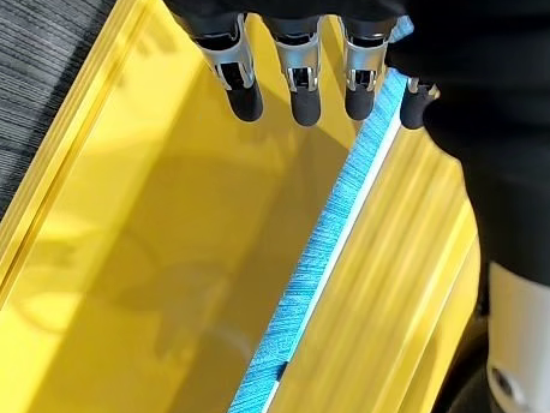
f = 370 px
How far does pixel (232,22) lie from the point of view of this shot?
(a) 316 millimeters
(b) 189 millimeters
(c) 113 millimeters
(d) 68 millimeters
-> (c)
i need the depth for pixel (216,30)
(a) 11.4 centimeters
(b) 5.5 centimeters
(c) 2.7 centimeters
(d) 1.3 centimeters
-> (a)
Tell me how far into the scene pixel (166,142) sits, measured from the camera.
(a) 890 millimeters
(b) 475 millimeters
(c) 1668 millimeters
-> (b)
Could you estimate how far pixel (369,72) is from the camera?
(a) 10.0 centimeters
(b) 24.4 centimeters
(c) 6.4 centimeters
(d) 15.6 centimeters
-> (d)
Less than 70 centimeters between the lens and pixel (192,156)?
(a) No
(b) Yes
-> (b)
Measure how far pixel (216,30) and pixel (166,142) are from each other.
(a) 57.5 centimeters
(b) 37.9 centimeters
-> (b)
